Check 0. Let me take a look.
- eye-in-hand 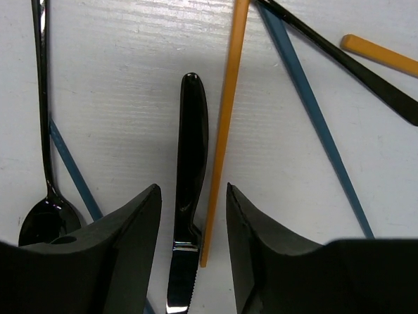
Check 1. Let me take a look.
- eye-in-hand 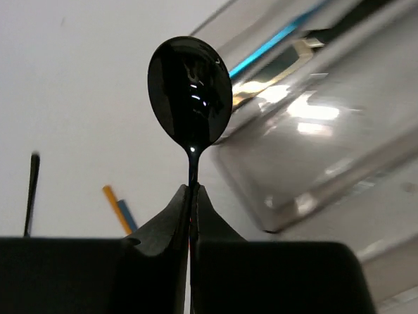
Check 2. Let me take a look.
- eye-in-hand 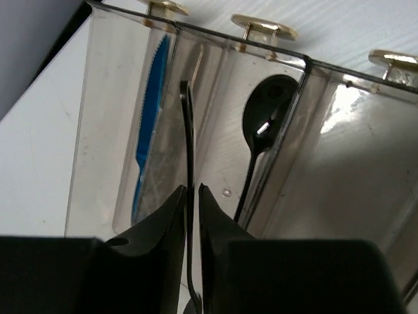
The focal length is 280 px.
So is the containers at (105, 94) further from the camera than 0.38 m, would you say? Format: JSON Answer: {"result": false}
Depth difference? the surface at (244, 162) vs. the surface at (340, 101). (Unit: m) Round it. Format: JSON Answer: {"result_m": 0.04}
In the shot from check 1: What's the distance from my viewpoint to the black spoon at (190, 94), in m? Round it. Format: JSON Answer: {"result_m": 0.12}
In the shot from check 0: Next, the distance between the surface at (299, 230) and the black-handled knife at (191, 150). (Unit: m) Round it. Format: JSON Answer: {"result_m": 0.10}
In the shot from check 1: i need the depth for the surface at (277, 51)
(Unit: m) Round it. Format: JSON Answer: {"result_m": 0.24}
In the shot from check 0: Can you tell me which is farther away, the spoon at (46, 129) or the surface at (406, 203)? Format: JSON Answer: {"result": "surface at (406, 203)"}
